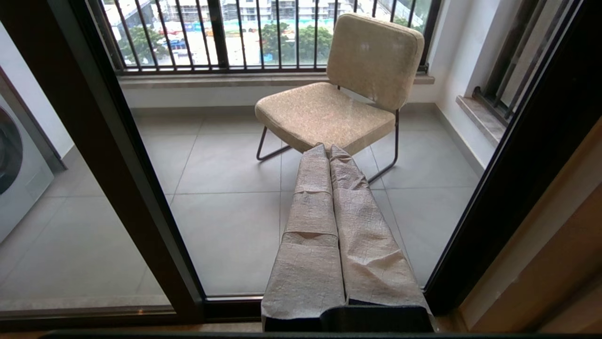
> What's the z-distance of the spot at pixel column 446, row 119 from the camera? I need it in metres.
It's 2.095 m away.
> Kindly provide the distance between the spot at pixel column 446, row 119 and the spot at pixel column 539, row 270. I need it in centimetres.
Around 157.3 cm, point to point.
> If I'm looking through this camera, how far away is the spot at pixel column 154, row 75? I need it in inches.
Looks like 84.6 in.
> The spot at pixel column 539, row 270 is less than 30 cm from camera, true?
no
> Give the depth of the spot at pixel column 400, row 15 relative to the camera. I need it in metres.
1.954 m from the camera.
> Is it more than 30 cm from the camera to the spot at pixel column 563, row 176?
yes
